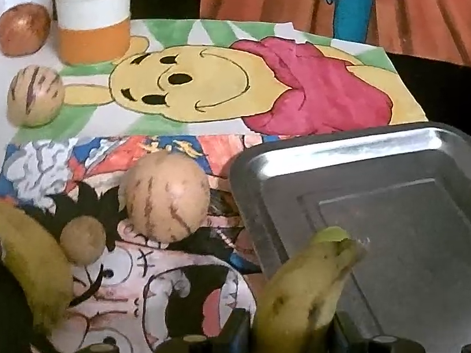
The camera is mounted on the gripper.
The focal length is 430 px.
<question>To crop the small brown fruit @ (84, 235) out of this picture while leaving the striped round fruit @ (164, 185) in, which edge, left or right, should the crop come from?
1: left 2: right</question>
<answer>1</answer>
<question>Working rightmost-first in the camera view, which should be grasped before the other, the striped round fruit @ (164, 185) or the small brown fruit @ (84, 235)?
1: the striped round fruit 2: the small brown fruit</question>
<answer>1</answer>
